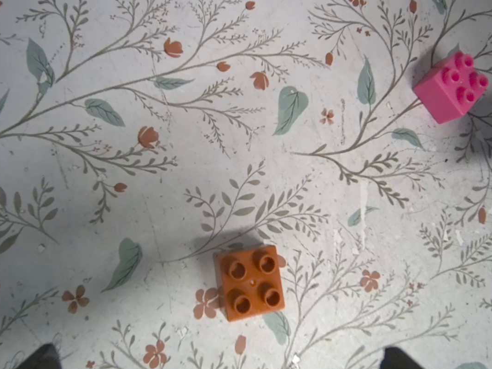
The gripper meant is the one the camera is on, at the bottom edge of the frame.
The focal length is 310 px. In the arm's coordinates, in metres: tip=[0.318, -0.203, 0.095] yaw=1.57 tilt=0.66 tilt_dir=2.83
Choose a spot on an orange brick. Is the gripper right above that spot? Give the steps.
Orange brick: pixel (249, 283)
Spot straight below the gripper: (197, 309)
Gap right in the image ≈ 0.024 m
Gap up in the image ≈ 0.014 m
Image right, in the arm's axes = (cos(yaw), sin(yaw)) = (cos(1.57), sin(1.57)) = (0.001, 1.000)
Image up, in the arm's axes = (-sin(yaw), cos(yaw)) = (-1.000, 0.001)
Move = gap right × image right + gap up × image up = 0.024 × (0.001, 1.000) + 0.014 × (-1.000, 0.001) = (-0.014, 0.024) m
Goal = tip + move = (0.318, -0.203) + (-0.014, 0.024) = (0.304, -0.179) m
Distance to move = √((-0.014)² + 0.024²) = 0.028 m
Lined up (within 0.02 m)? 0.028 ≥ 0.02, so no
